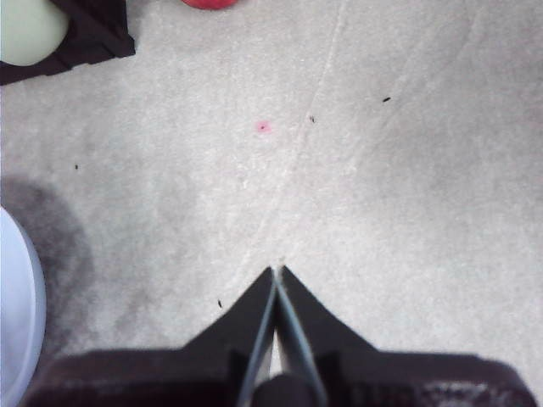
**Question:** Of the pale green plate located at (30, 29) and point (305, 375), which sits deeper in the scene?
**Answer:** the pale green plate located at (30, 29)

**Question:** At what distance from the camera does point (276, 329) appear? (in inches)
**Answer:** 4.6 in

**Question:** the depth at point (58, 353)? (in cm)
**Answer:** 30.1 cm

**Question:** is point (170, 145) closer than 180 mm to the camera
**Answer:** no

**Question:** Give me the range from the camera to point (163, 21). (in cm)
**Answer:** 31.4 cm

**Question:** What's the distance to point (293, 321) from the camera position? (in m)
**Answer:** 0.093 m

